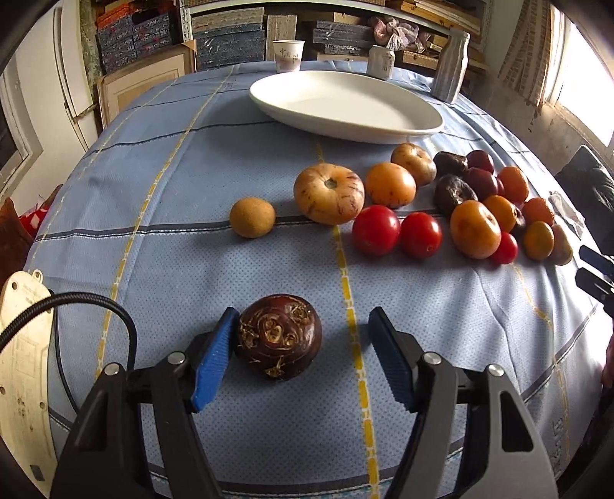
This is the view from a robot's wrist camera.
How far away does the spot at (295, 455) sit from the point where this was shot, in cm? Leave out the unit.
7.7
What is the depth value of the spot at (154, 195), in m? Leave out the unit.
0.175
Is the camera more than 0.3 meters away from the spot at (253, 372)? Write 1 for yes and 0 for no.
0
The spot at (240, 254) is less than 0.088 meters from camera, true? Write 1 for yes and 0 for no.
0
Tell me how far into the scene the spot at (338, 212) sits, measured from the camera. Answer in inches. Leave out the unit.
5.5
